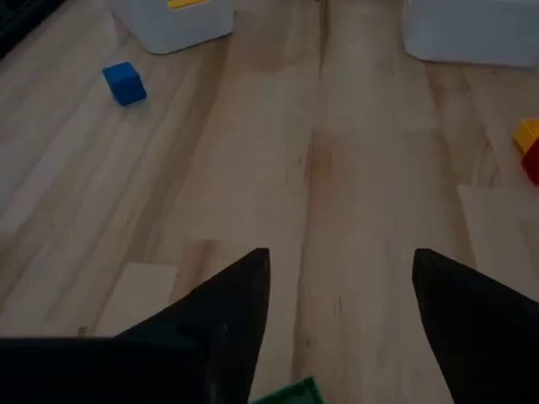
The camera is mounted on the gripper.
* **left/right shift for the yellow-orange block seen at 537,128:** right: 0.209 m
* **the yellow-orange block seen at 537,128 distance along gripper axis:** 0.265 m
